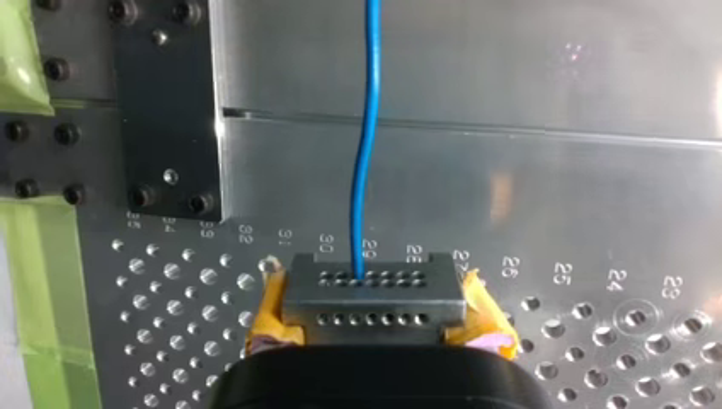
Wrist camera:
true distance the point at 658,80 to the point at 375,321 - 14.1 cm.
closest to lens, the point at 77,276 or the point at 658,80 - The point at 658,80.
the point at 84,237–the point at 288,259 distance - 11.3 cm.
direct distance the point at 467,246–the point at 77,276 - 20.6 cm.
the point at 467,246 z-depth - 21.4 cm.
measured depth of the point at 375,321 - 10.9 cm.
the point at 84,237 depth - 26.5 cm.
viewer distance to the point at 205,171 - 23.1 cm.
